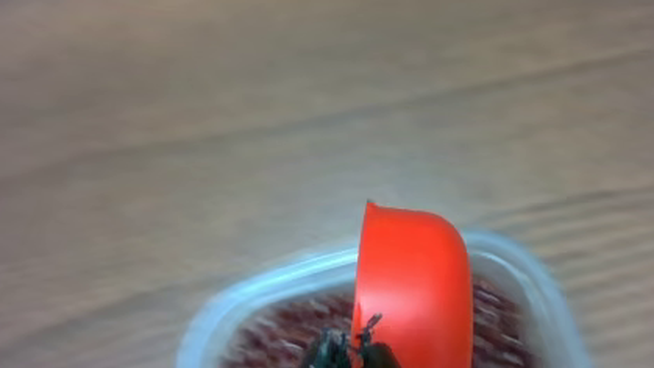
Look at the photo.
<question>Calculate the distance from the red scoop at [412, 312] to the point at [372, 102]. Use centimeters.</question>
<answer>22.4</answer>
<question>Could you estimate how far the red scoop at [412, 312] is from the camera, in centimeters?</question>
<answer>11.1</answer>
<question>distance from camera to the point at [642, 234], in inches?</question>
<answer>10.4</answer>
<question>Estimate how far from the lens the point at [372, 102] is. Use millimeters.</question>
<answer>320</answer>
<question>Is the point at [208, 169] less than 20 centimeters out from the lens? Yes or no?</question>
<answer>no</answer>
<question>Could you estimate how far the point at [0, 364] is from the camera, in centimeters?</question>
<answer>30.1</answer>
